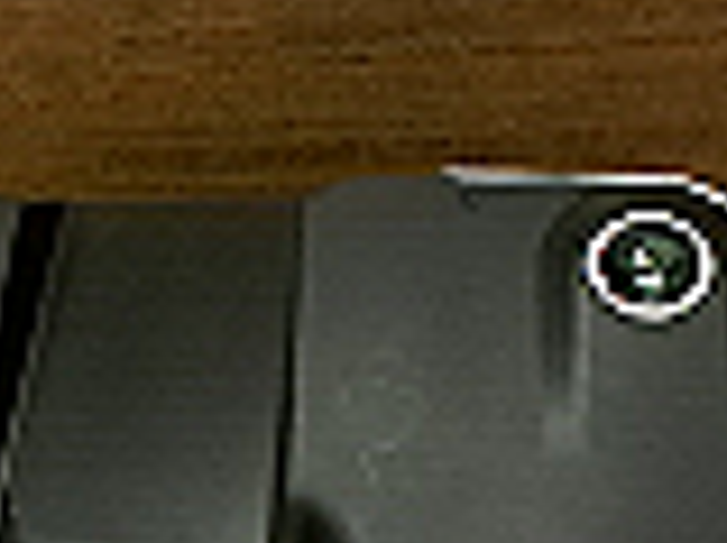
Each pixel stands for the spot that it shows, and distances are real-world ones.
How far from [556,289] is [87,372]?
0.913 ft

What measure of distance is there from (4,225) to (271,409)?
0.210 meters

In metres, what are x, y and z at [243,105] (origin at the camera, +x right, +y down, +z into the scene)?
(-0.113, -0.157, 0.775)

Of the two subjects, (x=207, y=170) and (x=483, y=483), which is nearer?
(x=483, y=483)

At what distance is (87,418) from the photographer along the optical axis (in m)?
0.489

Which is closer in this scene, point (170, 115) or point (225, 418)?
point (225, 418)

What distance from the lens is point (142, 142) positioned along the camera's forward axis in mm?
784

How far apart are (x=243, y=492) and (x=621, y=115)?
0.465 m

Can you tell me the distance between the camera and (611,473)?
1.385 ft

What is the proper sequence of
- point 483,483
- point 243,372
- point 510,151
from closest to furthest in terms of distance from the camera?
point 483,483 → point 243,372 → point 510,151

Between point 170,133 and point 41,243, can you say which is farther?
point 170,133

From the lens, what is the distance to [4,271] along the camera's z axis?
495 mm

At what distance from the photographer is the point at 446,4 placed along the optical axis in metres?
0.768

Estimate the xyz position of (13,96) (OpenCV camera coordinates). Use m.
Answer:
(-0.360, -0.182, 0.812)

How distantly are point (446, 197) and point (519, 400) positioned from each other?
115mm

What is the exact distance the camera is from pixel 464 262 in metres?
0.458

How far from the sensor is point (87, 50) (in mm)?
809

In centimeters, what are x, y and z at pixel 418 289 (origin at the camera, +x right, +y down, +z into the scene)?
(2.8, 1.0, 45.7)

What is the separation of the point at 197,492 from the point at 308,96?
0.422m

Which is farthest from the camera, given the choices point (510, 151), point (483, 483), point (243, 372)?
point (510, 151)

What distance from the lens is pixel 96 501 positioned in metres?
0.468

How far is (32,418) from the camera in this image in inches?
19.42

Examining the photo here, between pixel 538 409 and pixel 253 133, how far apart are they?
1.419 ft
